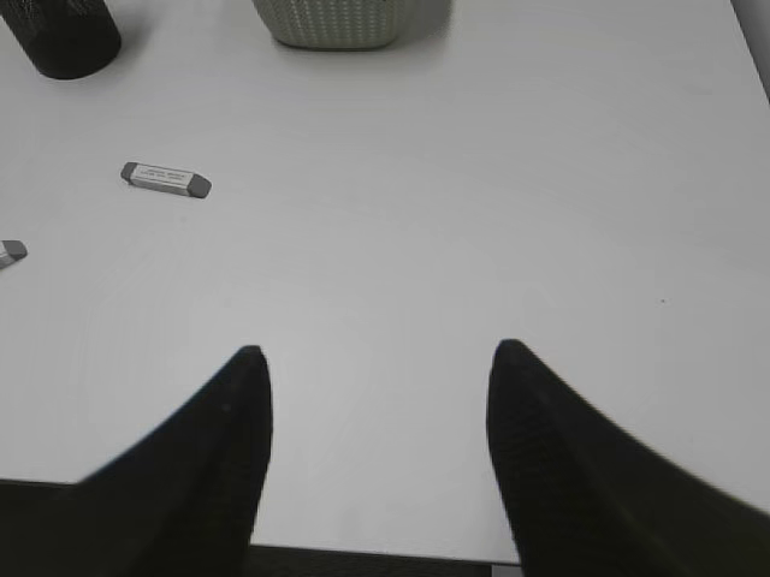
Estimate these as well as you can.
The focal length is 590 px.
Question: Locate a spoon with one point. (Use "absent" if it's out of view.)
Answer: absent

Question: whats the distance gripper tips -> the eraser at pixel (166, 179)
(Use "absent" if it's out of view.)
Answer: Around 369 mm, I'd say.

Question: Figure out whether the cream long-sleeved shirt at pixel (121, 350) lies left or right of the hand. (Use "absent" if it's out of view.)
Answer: absent

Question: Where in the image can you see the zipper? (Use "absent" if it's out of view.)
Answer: absent

